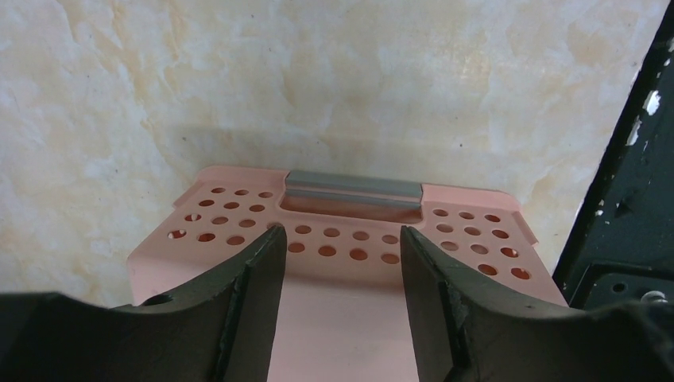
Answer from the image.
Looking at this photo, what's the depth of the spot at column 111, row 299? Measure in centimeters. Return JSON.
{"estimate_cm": 27}
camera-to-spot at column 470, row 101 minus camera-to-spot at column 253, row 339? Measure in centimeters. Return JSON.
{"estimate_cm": 9}
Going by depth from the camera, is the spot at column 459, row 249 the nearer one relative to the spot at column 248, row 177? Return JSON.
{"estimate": true}
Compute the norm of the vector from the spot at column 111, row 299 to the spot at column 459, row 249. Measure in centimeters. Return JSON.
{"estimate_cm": 27}
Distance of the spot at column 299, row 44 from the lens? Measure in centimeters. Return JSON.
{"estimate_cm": 18}
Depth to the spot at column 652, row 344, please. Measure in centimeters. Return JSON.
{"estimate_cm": 3}
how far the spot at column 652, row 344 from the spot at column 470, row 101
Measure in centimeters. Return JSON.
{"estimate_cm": 17}
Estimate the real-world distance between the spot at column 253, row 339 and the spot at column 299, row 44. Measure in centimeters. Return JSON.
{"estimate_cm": 15}
